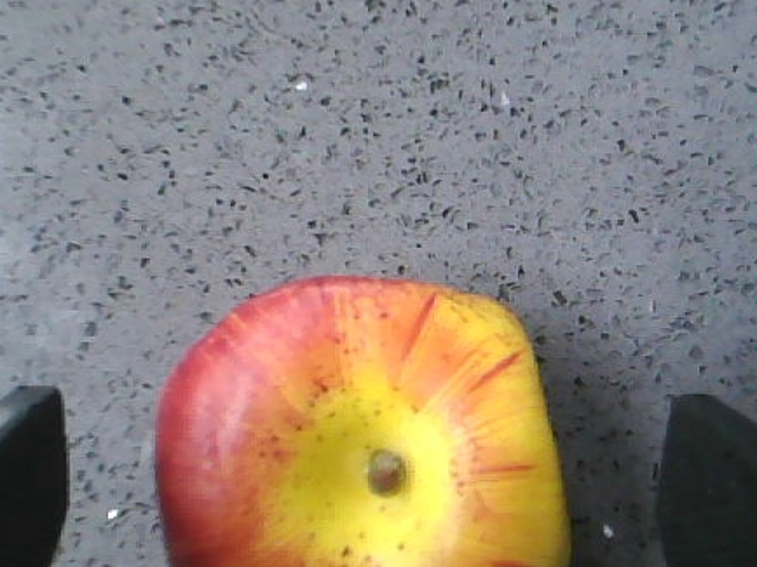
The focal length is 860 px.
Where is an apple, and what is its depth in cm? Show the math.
Location: (363, 508)
Edges: (157, 479), (560, 479)
Size in pixels = 560 - 157 = 403 px
Real size ≈ 5.9 cm
Depth = focal length * real size / size in pixels = 860 * 5.9 / 403 = 12.6 cm
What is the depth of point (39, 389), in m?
0.110
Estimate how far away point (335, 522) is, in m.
0.124
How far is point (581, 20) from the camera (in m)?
0.206
